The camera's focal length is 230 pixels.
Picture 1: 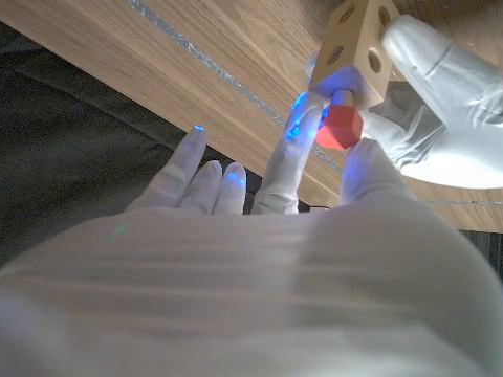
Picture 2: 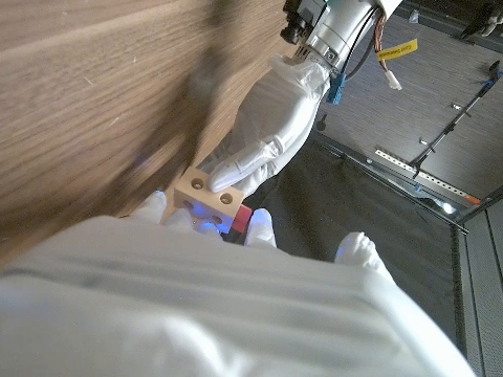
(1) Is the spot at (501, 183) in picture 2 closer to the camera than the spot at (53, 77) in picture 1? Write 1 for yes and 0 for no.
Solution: 0
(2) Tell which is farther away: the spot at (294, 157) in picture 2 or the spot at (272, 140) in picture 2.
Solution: spot at (294, 157) in picture 2
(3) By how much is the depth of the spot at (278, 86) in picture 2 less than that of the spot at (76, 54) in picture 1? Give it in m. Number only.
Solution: 0.146
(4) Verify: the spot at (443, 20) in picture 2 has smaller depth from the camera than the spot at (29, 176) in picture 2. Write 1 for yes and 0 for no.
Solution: 0
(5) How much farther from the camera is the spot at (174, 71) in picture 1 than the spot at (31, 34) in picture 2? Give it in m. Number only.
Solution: 0.268
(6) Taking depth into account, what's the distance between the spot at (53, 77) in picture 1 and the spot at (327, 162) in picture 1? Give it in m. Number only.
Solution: 0.576
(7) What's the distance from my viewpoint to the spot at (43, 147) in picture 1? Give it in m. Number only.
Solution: 0.413
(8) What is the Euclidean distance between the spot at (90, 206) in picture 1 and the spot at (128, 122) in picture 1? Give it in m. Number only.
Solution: 0.185
